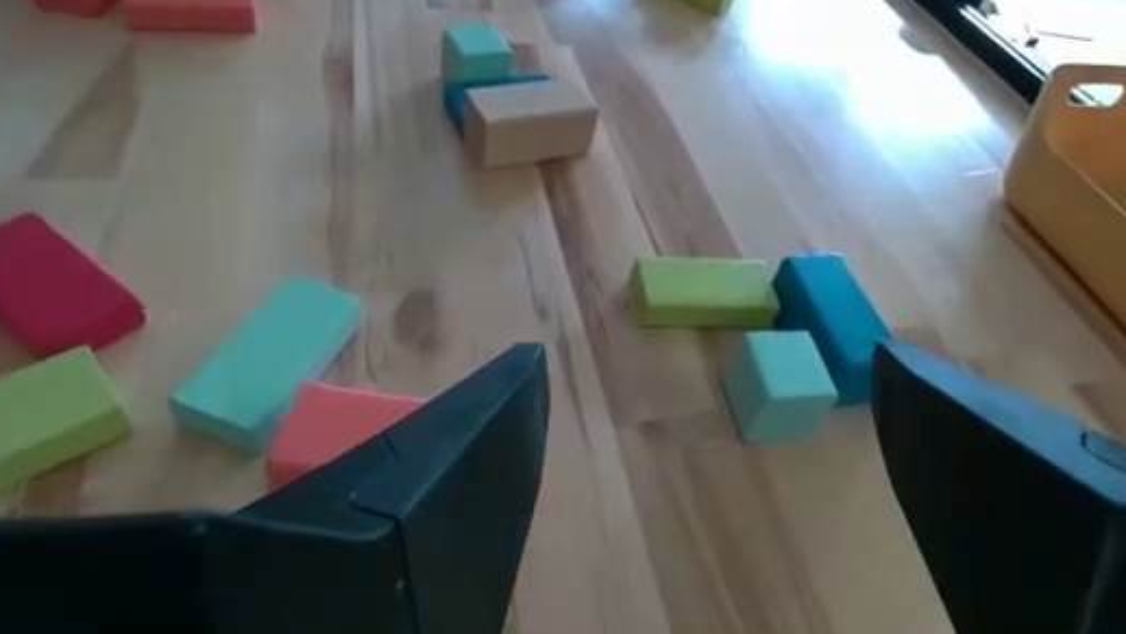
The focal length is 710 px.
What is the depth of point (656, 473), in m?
0.25
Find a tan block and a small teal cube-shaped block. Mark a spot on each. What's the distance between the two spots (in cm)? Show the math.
Tan block: pixel (534, 118), depth ≈ 34.6 cm
Small teal cube-shaped block: pixel (780, 391), depth ≈ 25.4 cm
Offset in the image plane ≈ 15.4 cm
Depth offset = 34.6 - 25.4 = 9.2 cm
Total distance = sqrt(offset in the image plane^2 + depth offset^2) = sqrt(15.4^2 + 9.2^2) = 17.9 cm
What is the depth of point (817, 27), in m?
0.57
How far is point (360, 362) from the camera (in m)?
0.26
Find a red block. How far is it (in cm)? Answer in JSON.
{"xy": [55, 299], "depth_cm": 23.3}
